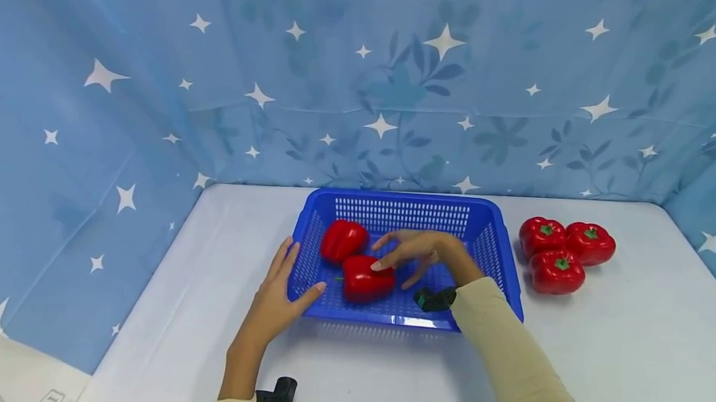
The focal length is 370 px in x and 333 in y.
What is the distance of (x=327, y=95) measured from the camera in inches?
25.36

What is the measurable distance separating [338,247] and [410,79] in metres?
0.348

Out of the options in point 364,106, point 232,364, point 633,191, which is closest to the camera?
point 232,364

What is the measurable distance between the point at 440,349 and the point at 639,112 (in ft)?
1.807

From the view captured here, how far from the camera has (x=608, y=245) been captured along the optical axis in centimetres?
62.2

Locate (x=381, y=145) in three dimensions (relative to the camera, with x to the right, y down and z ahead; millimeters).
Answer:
(48, -125, 740)

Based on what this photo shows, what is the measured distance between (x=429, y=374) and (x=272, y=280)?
0.897 ft

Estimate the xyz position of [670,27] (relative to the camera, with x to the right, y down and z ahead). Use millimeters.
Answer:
(444, -275, 498)

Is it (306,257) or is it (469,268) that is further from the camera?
(306,257)

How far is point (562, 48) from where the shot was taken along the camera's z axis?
20.93 inches

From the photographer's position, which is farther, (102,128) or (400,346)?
(400,346)

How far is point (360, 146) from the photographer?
2.465 feet

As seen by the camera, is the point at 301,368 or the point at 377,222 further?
the point at 377,222

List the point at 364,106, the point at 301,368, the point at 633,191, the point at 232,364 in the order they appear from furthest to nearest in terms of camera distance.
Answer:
the point at 633,191 → the point at 364,106 → the point at 301,368 → the point at 232,364

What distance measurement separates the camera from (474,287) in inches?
18.45

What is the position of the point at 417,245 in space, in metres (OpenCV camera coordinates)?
(0.089, 0.072, 0.562)

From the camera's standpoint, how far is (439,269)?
1.935 ft

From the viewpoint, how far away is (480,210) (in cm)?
68.1

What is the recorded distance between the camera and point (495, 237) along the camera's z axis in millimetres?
623

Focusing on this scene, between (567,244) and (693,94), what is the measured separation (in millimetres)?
329

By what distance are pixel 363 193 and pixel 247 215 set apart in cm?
27.5

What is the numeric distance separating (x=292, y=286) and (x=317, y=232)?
0.462ft

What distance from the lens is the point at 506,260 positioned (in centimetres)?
57.7
